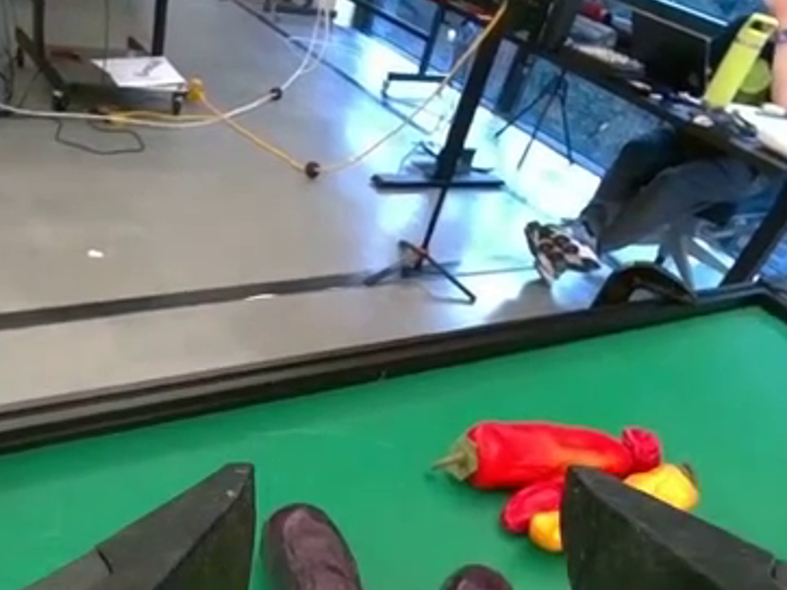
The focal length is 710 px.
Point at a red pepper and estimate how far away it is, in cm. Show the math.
Pixel: (505, 453)
Opposite edges: (448, 456), (659, 456)
Size in pixels = 659 − 448 = 211 px
Physical size ≈ 12.6 cm
Distance from the camera = focal length × physical size ÷ size in pixels = 710 × 12.6 ÷ 211 = 42.4 cm
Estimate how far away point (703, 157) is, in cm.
218.3
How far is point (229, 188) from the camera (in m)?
2.40
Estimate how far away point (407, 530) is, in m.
0.38
